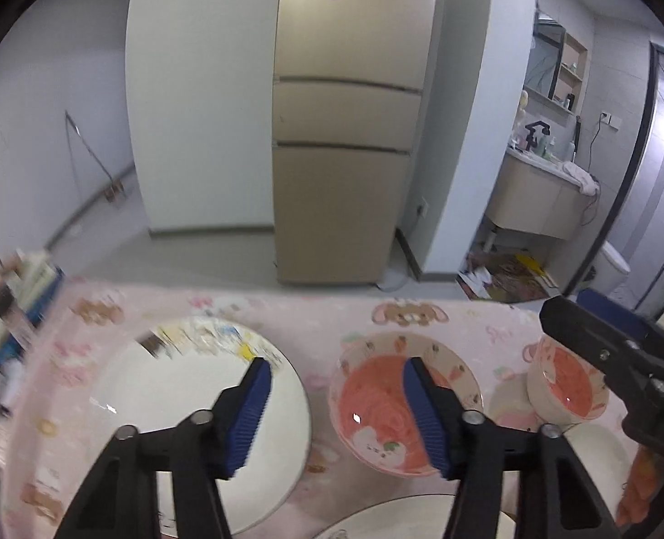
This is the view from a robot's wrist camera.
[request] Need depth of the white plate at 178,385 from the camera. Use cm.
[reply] Somewhere near 22.8cm.
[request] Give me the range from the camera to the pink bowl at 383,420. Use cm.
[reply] Somewhere near 22.1cm.
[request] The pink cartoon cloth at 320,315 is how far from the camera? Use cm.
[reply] 31.9cm, roughly.
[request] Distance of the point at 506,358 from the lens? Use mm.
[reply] Somewhere near 287mm.
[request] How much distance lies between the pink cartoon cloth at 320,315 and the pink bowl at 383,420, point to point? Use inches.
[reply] The distance is about 5.5in.
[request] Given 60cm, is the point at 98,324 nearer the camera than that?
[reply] yes
